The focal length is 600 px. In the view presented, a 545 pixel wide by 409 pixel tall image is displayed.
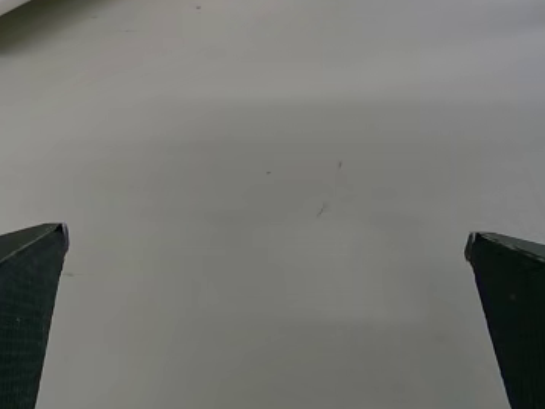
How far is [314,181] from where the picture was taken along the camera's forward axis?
182 millimetres

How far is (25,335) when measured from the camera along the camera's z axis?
0.253 ft

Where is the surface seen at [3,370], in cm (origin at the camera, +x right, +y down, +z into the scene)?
(-3.2, 2.0, 7.0)

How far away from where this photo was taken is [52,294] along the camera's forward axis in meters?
0.092

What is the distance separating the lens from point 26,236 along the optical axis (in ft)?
0.298

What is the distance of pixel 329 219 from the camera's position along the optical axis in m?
0.167

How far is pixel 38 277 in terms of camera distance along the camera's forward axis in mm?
85

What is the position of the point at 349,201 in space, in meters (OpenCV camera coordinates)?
(0.022, -0.001, 0.174)

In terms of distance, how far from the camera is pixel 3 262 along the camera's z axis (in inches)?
2.91

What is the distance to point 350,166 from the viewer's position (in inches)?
7.35

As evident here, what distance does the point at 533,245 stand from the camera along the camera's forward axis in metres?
0.092
